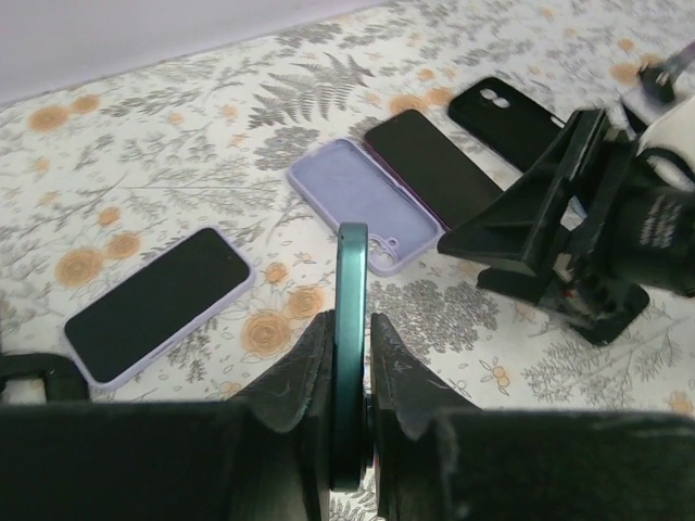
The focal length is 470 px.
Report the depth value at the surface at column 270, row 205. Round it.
About 44 centimeters.
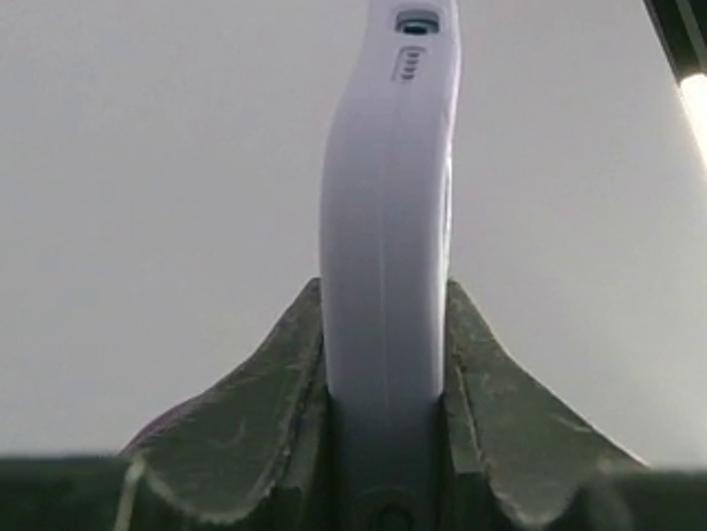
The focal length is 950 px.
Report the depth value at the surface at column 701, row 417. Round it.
About 92 centimeters.
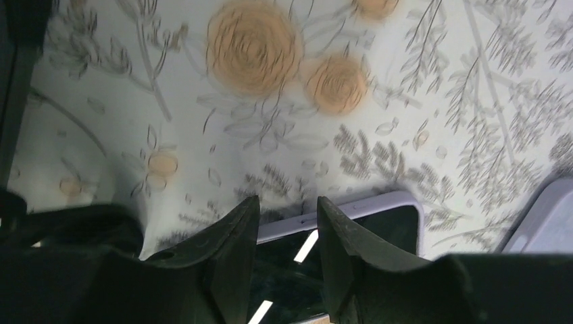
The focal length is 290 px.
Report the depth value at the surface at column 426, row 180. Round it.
About 17 centimeters.
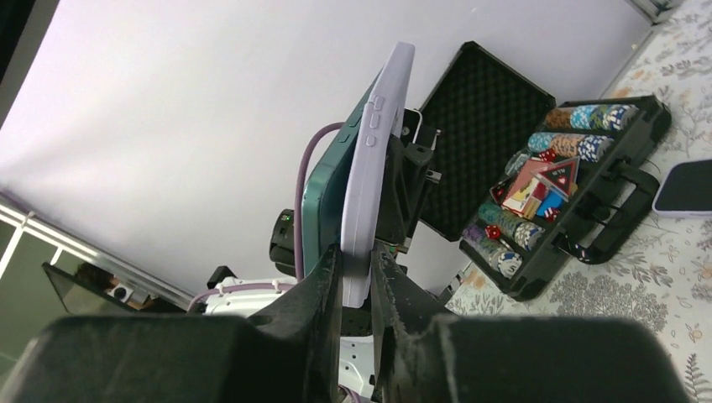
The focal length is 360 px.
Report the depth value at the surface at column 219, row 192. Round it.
About 76 centimeters.
